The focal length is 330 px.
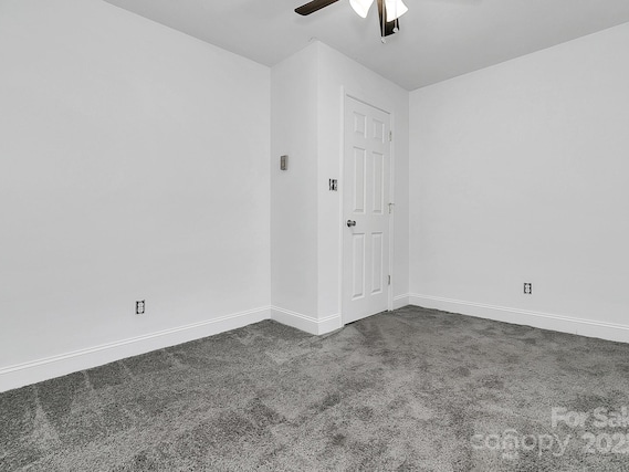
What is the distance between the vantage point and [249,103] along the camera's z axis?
322cm

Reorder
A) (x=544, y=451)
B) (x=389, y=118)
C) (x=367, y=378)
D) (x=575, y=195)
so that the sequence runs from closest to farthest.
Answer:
(x=544, y=451)
(x=367, y=378)
(x=575, y=195)
(x=389, y=118)

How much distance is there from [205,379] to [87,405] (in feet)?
2.05

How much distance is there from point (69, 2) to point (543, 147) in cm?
395

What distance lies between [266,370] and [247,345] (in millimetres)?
521

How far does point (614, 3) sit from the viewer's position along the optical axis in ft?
8.03

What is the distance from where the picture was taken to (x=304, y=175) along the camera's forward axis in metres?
3.05

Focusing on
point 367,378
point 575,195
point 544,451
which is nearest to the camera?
point 544,451

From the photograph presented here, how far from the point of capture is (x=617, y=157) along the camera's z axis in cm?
276

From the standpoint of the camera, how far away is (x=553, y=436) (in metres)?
1.54

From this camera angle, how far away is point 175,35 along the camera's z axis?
2.71m

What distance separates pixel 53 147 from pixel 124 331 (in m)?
1.35

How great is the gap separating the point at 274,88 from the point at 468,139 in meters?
2.12

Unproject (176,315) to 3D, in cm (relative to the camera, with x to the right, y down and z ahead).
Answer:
(-115, 66, 274)

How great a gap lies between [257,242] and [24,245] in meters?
1.76

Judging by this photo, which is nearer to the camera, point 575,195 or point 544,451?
point 544,451

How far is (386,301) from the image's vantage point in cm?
374

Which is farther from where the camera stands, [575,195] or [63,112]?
[575,195]

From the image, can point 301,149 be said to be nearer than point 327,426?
No

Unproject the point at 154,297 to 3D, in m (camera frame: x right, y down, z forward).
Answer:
(-1.27, 0.49, 2.61)

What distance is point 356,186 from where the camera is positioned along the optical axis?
3336 millimetres

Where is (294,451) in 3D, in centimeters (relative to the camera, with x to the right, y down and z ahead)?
(-9, 93, 143)

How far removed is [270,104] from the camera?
3393 millimetres
